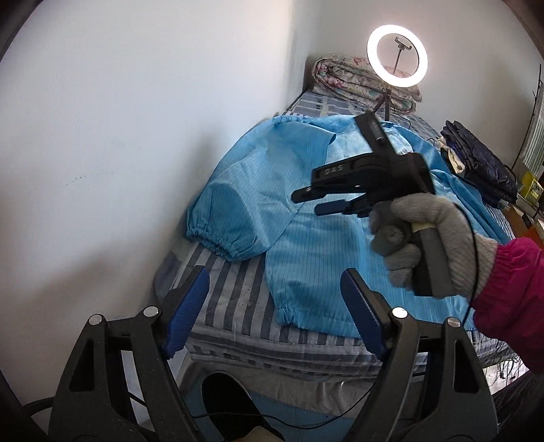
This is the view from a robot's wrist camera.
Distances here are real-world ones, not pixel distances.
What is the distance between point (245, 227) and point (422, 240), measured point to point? 0.218 m
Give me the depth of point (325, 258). 0.278 m
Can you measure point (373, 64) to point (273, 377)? 1.045 m
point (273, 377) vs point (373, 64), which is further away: point (373, 64)
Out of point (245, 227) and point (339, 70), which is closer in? point (245, 227)
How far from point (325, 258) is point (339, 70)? 1.266 m
